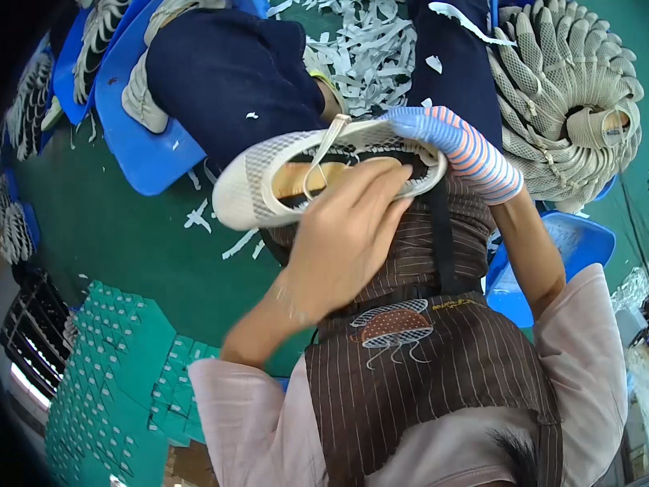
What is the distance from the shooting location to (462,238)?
307 mm

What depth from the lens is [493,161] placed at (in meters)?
0.165

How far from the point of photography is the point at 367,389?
0.582ft

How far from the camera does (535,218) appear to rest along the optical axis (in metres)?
0.186

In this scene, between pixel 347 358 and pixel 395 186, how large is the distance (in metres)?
0.155

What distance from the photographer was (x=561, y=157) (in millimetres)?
294

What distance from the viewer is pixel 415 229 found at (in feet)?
0.973

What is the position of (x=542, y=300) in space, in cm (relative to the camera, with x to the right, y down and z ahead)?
(29.2, 7.8, 23.5)

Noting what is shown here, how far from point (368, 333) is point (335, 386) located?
0.212 ft

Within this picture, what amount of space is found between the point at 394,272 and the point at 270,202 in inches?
6.39

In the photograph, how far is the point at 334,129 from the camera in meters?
0.198

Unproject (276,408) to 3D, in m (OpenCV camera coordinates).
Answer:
(-0.052, 0.157, 0.199)

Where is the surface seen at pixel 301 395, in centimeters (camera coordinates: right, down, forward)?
(-2.5, 13.5, 19.3)

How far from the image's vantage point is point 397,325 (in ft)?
0.761

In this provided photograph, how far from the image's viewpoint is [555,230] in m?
0.630

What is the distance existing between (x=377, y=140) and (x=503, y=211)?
0.151m
